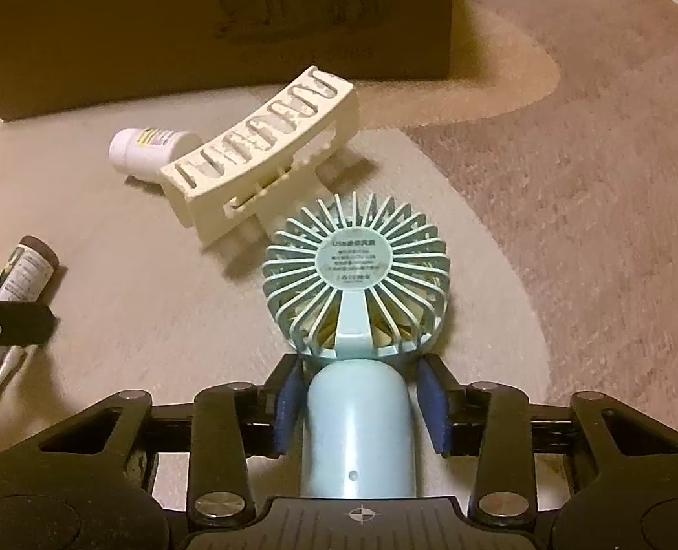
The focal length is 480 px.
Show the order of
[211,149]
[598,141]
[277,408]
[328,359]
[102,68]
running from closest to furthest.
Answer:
[277,408] < [328,359] < [211,149] < [598,141] < [102,68]

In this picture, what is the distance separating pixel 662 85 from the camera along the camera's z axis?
238 mm

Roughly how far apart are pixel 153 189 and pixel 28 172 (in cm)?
11.2

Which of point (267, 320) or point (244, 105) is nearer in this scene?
point (267, 320)

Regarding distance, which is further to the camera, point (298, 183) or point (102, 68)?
point (102, 68)

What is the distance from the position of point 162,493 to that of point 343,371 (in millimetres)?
90

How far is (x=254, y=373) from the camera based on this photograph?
17.7 centimetres

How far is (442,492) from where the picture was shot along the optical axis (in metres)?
0.139

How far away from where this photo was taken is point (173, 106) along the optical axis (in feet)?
0.901

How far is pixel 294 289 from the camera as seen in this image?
141 mm

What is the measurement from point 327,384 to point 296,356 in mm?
14

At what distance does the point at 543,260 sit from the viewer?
0.187 metres

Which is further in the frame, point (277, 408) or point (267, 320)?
point (267, 320)

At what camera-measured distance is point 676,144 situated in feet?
0.693

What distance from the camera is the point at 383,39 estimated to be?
23.7 cm

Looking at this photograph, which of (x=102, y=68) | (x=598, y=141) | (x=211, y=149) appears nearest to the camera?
(x=211, y=149)

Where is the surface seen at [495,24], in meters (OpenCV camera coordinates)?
(0.105, -0.170, 0.286)

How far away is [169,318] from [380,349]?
104 mm

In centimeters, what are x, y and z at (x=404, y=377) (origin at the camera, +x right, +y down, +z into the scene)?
(1.9, 3.0, 14.1)

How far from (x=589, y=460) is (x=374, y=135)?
199 mm

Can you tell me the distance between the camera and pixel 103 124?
278 millimetres

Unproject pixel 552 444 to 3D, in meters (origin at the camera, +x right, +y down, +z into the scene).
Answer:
(0.042, 0.034, 0.085)

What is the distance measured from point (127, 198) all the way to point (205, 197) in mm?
91
